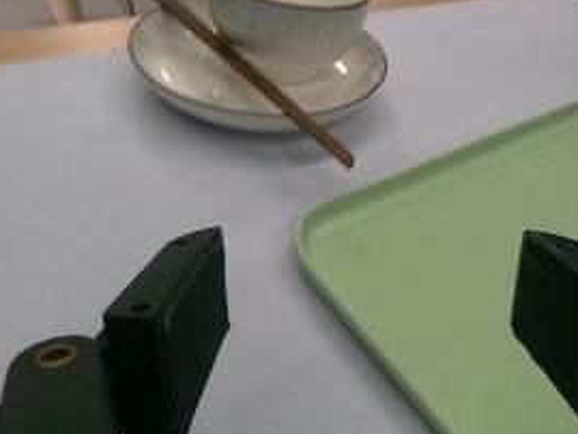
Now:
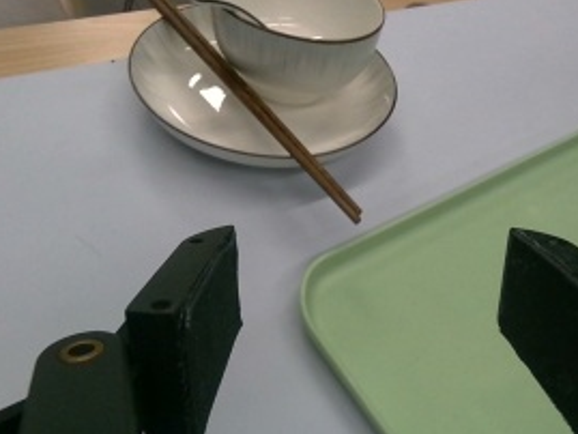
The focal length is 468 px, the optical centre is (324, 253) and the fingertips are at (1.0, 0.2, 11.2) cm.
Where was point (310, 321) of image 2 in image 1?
[308, 263]
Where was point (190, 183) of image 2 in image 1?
[188, 148]
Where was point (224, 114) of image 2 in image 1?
[221, 88]
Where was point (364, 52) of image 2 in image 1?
[353, 25]
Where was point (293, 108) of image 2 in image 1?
[289, 84]
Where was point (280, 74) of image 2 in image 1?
[273, 45]
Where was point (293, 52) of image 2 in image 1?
[284, 21]
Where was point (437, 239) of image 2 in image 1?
[433, 194]
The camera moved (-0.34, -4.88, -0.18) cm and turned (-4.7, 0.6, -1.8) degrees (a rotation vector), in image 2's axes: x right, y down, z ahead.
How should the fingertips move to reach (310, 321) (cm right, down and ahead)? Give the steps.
Match in image 1: (308, 263)
Lens distortion: small
With the camera's turn undone = (308, 263) rotated by (4.7, -0.6, 1.8) degrees = (303, 224)
Disparity in y = 224 - 321 = -97 px
Pixels from centre = 224 - 253 = -29 px
Depth = (focal length * move down - pixels from centre * move ahead) / disparity = (468 * (-4.88) - (-29) * (-0.18)) / (-97) = (-2283.84 - 5.22) / (-97) = -2289.06 / (-97) = 23.6 cm
Right of the camera = (x - centre x) * depth / focal length = (310 - 324) * 23.6 / 468 = -0.7 cm
Down from the camera = (y - centre y) * depth / focal length = (321 - 253) * 23.6 / 468 = 3.4 cm
From the fingertips = (right, down, depth) - fingertips = (-0.7, 3.4, 23.6) - (1.0, 0.2, 11.2) = (-1.7, 3.2, 12.4) cm
Would the fingertips close on that exact spot? no
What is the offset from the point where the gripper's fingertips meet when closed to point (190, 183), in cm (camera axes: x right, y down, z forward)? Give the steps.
Match in image 1: (188, 148)
Lens distortion: small
With the camera's turn undone = (188, 148) rotated by (4.7, -0.6, 1.8) degrees = (184, 102)
Disparity in y = 102 - 183 = -81 px
Pixels from centre = 102 - 253 = -151 px
Depth = (focal length * move down - pixels from centre * move ahead) / disparity = (468 * (-4.88) - (-151) * (-0.18)) / (-81) = (-2283.84 - 27.18) / (-81) = -2311.02 / (-81) = 28.5 cm
Right of the camera = (x - centre x) * depth / focal length = (190 - 324) * 28.5 / 468 = -8.2 cm
Down from the camera = (y - centre y) * depth / focal length = (183 - 253) * 28.5 / 468 = -4.3 cm
From the fingertips = (right, down, depth) - fingertips = (-8.2, -4.3, 28.5) - (1.0, 0.2, 11.2) = (-9.2, -4.5, 17.3) cm
Would the fingertips close on that exact spot? no
